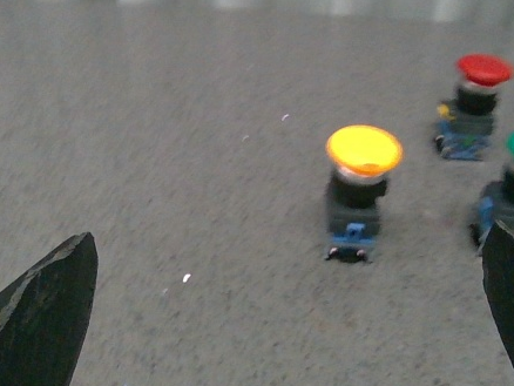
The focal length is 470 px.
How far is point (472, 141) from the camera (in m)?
0.35
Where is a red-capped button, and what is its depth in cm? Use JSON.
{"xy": [488, 70], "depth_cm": 32.3}
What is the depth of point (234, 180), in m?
0.34
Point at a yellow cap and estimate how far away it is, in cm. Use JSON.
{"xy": [365, 150], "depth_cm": 24.5}
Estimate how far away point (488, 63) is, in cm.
33.2
